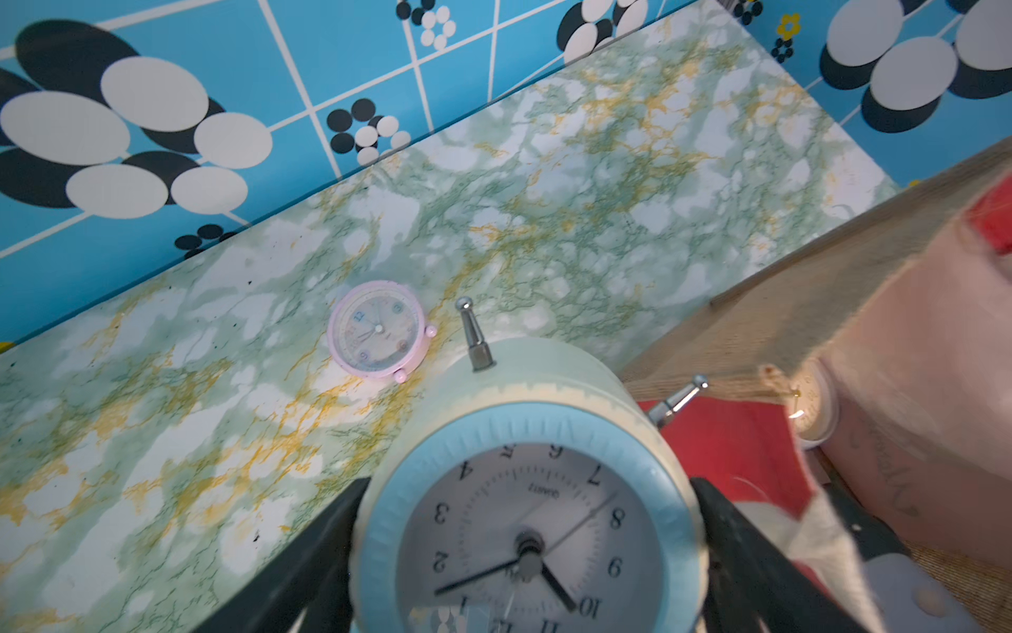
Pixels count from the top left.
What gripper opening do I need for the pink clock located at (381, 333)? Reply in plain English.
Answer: I'd put it at 9.0cm.
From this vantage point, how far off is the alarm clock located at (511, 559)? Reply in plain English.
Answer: Close to 8.7cm.
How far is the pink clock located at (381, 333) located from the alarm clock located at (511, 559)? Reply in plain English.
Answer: I get 27.0cm.
